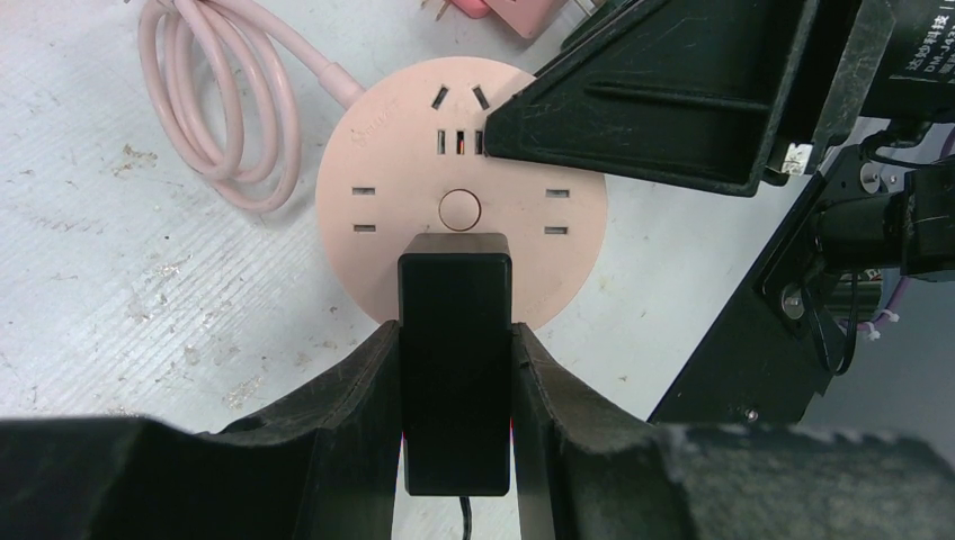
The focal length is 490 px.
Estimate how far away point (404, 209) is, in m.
0.166
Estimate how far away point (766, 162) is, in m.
0.135
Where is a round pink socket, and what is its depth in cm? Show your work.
Location: (409, 179)
Edge pixels: (318, 186), (605, 196)
Size in the image = sqrt((605 - 318)**2 + (196 - 186)**2) = 287 px
Physical size ~ 9.8 cm
Depth = focal length * physical size / size in the image = 490 * 9.8 / 287 = 16.7 cm
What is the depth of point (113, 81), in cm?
24.7
